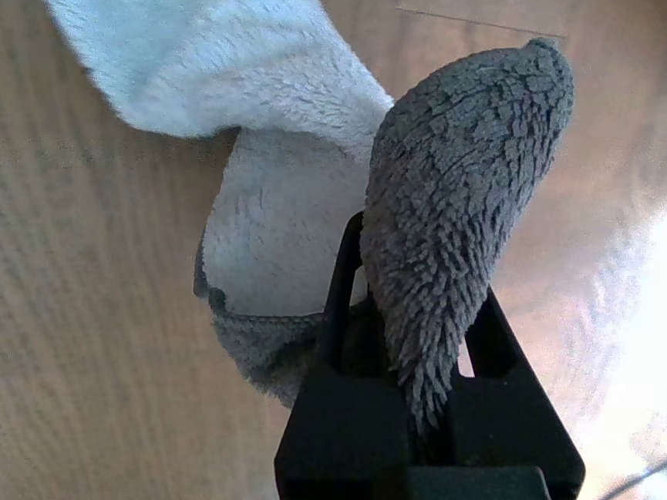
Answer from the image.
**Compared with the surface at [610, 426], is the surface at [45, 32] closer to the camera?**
yes

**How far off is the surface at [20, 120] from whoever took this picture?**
18.4 centimetres

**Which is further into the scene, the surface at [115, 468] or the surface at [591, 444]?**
the surface at [591, 444]

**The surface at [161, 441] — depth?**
27.7 centimetres

